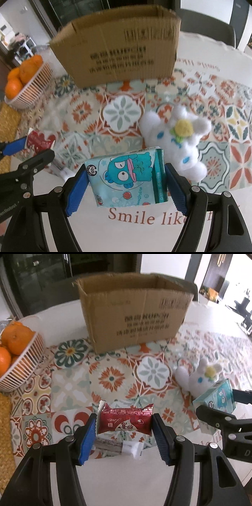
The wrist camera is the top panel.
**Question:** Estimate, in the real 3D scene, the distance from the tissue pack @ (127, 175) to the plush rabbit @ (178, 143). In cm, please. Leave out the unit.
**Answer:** 8.6

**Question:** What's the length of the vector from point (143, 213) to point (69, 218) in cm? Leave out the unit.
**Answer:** 15.2

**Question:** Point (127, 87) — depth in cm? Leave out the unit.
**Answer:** 26.2

